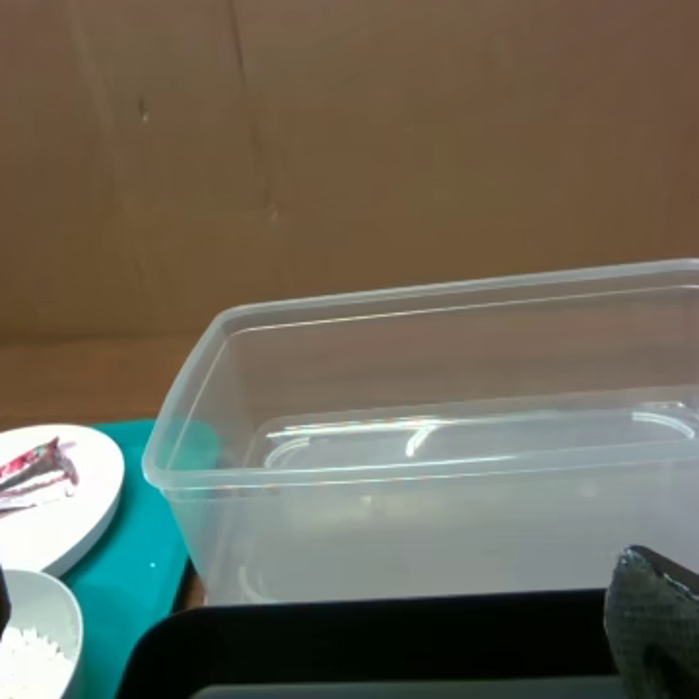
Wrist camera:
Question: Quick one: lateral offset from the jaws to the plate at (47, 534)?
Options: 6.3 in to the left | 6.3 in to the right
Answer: 6.3 in to the left

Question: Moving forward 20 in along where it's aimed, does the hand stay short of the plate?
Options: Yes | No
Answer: No

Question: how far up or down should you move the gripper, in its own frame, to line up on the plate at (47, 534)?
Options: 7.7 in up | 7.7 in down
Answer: 7.7 in down

